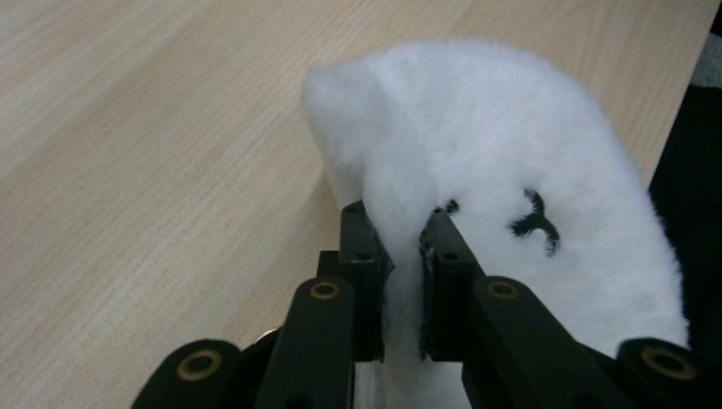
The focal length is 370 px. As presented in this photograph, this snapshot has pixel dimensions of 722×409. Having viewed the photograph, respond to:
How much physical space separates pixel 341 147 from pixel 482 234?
0.044 metres

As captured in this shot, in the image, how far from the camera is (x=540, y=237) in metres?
0.099

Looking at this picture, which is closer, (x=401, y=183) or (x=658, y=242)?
(x=401, y=183)

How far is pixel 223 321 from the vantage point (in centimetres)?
11.2

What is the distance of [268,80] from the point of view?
0.137m

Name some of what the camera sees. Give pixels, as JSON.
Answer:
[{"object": "plush", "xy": [511, 145]}]

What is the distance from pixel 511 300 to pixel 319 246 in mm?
71

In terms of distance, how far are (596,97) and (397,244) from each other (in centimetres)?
13.8

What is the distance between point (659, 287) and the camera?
3.67 inches

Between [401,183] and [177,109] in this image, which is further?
[177,109]

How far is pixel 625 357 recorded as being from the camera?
56mm

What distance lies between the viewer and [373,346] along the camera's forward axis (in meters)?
0.080

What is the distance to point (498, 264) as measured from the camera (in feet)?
0.319

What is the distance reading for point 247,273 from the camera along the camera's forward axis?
0.383 feet

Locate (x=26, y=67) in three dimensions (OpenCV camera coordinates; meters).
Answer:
(-0.111, -0.046, 0.122)

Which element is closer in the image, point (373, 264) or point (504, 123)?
point (373, 264)

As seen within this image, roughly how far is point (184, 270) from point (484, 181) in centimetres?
9.3

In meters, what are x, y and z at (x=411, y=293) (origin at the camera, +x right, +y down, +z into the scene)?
(0.012, 0.021, 0.085)
